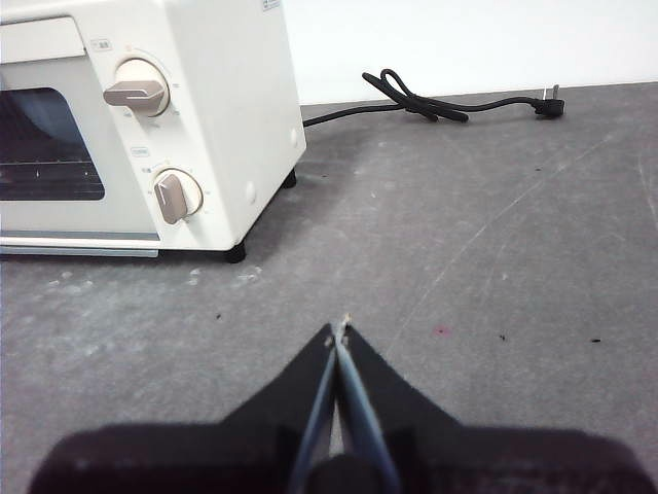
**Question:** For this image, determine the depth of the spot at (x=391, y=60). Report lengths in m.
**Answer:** ~0.713m.

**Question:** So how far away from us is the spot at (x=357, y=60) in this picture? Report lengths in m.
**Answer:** ~0.723m.

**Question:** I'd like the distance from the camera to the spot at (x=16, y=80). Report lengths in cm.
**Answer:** ~31.4cm.

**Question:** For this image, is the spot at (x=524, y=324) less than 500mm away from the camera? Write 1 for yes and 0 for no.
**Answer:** 1

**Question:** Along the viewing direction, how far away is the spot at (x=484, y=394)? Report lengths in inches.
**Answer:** ~10.0in.

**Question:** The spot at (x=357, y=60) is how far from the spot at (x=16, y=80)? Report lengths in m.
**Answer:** ~0.510m.

